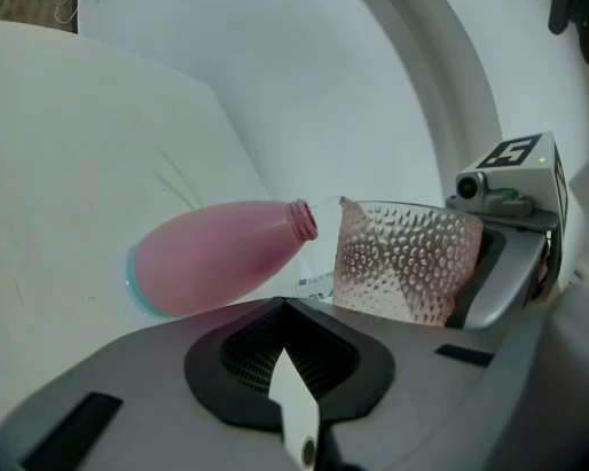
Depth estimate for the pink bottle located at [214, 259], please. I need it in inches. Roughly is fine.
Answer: 4 inches
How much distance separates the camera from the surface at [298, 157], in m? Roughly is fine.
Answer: 0.49 metres
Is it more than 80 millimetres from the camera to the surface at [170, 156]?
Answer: yes
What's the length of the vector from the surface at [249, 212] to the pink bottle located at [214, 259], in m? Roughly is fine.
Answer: 0.03 metres
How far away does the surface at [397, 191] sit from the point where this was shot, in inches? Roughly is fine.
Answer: 20 inches
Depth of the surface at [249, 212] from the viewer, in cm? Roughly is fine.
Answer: 10 centimetres
